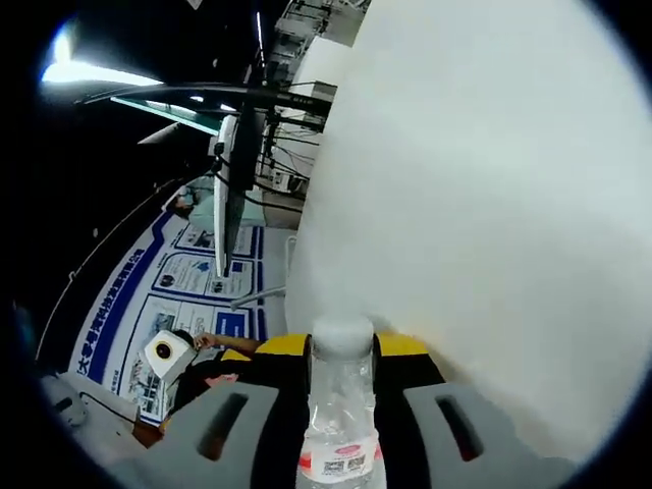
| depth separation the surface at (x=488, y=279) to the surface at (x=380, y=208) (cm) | 8 |
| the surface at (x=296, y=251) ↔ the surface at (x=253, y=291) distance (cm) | 184 |
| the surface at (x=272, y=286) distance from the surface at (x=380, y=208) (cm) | 216 |
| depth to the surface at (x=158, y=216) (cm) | 257 |
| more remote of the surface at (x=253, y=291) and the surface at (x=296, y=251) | surface at (x=253, y=291) |
